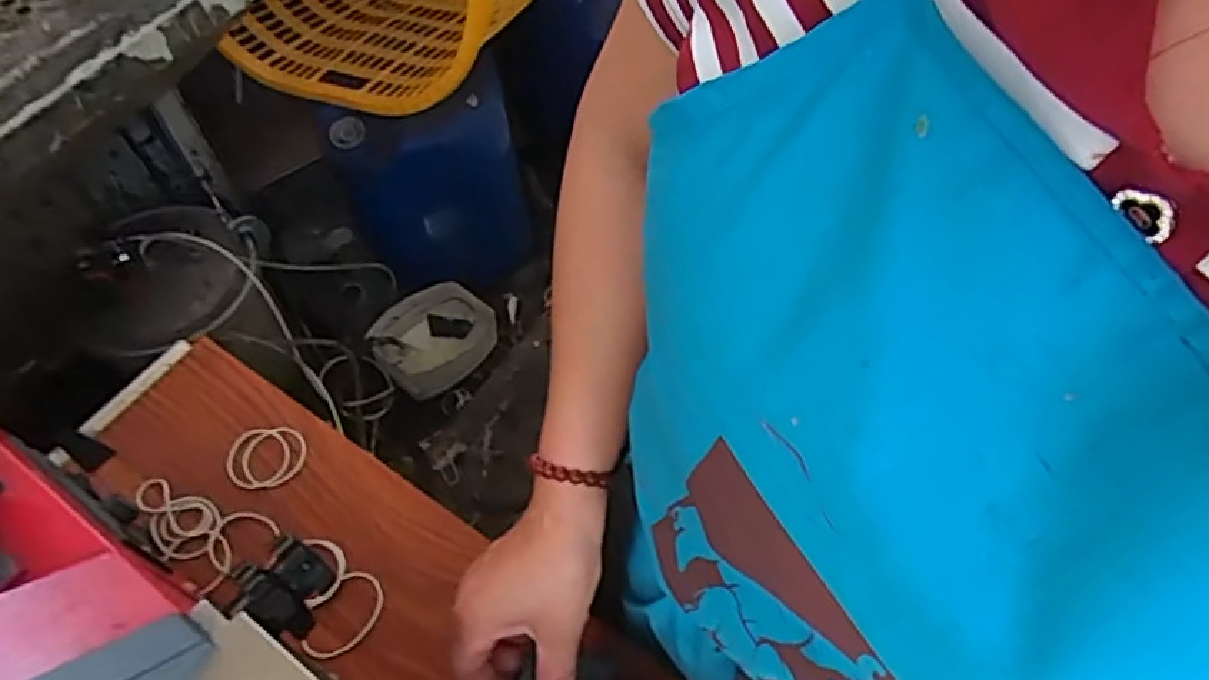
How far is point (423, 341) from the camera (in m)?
1.383
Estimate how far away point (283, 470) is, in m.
0.609
